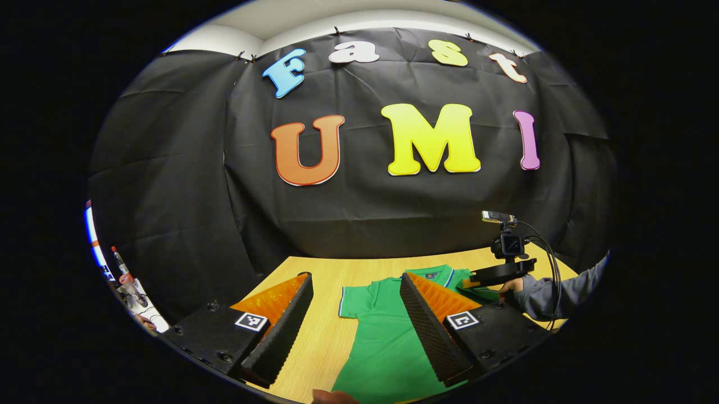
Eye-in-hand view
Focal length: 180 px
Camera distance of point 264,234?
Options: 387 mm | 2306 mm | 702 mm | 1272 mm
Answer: 702 mm
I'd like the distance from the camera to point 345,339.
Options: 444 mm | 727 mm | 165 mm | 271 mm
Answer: 271 mm
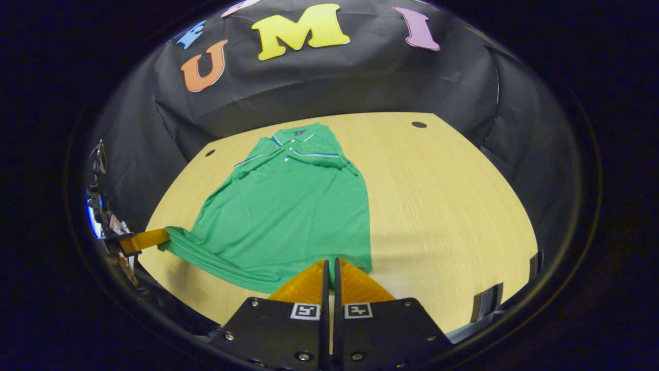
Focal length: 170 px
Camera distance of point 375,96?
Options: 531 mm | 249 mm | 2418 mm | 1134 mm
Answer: 531 mm
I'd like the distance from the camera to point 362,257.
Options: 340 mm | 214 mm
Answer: 214 mm
